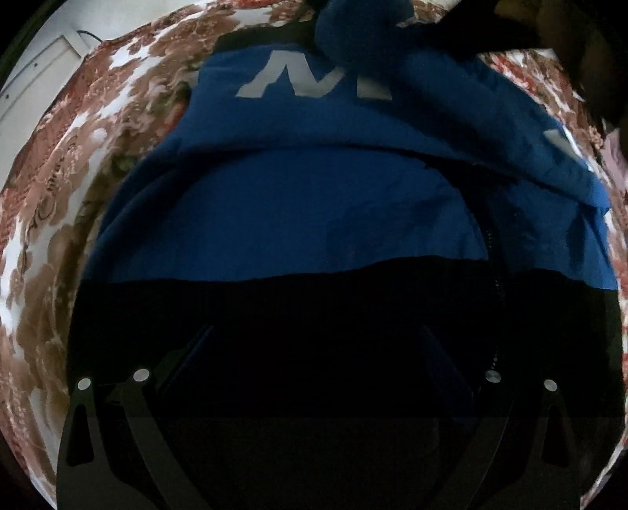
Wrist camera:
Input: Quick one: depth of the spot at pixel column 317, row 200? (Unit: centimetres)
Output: Maybe 12.5 cm.
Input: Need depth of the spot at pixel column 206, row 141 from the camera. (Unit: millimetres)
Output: 126 mm or so.
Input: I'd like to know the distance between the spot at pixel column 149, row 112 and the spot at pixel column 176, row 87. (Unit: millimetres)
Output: Roughly 43 mm.
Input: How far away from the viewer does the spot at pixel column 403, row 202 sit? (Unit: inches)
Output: The camera is 5.2 in from the spot at pixel column 403, row 202.
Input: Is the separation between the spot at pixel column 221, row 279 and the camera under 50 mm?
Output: No.
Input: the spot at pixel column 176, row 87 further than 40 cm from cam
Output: No.
